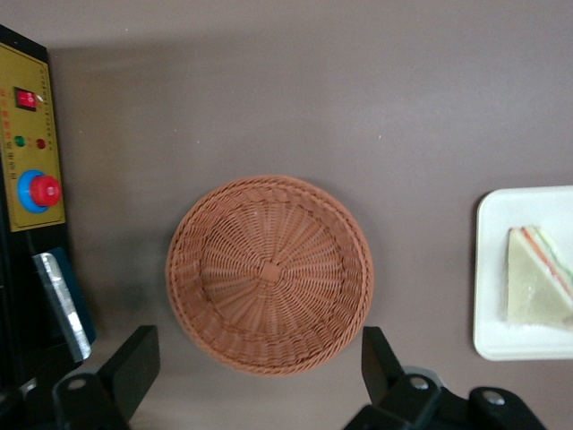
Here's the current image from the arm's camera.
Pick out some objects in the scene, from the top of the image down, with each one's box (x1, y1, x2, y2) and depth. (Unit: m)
1. round wicker basket: [166, 176, 373, 374], 0.525 m
2. white square plate: [474, 186, 573, 361], 0.504 m
3. sandwich: [508, 226, 573, 327], 0.519 m

